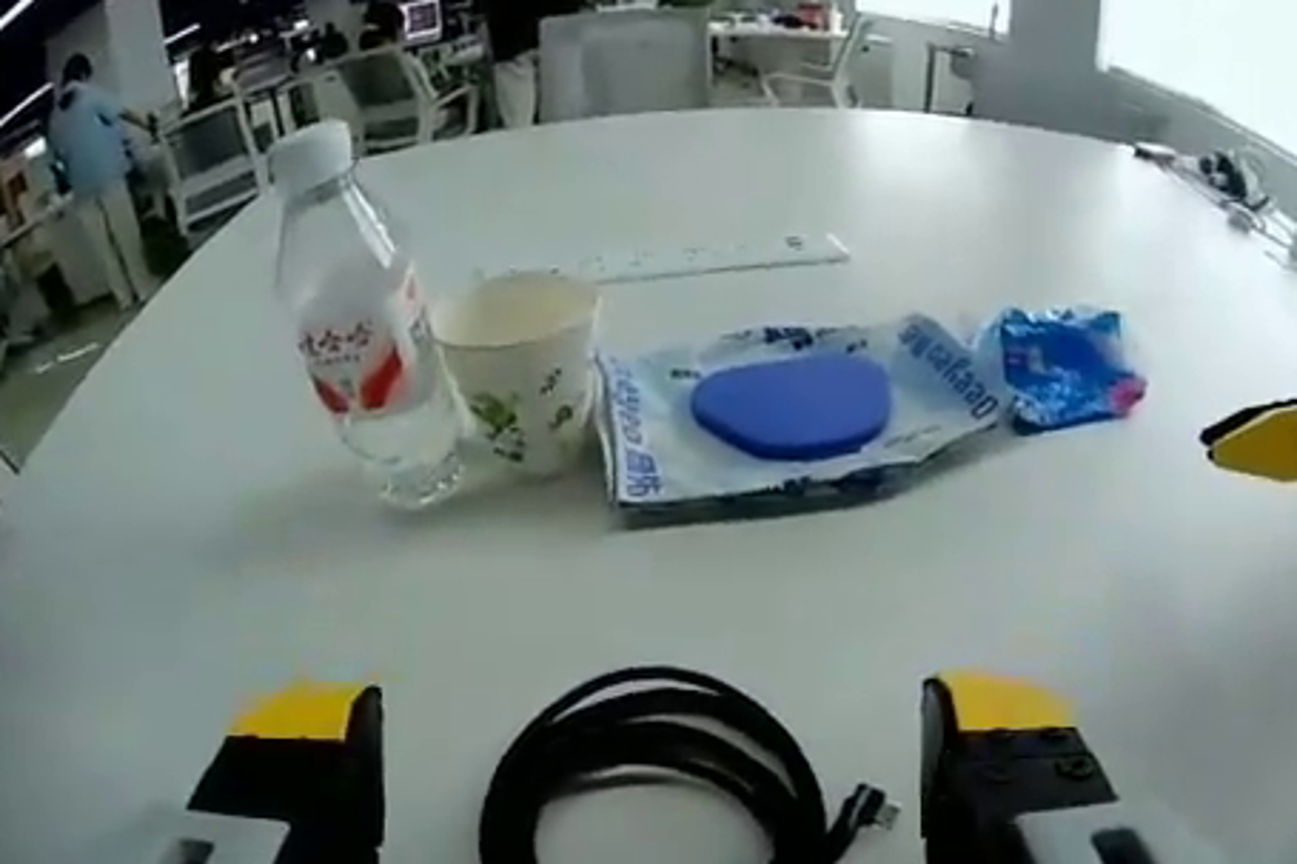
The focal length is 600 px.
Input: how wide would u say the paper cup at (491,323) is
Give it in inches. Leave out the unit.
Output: 2.3
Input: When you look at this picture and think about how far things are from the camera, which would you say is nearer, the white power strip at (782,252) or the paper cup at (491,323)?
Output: paper cup
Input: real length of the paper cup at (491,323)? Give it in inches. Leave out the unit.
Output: 3.5
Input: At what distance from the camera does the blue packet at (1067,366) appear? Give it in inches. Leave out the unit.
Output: 12.6
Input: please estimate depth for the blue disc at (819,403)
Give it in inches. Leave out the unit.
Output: 11.8
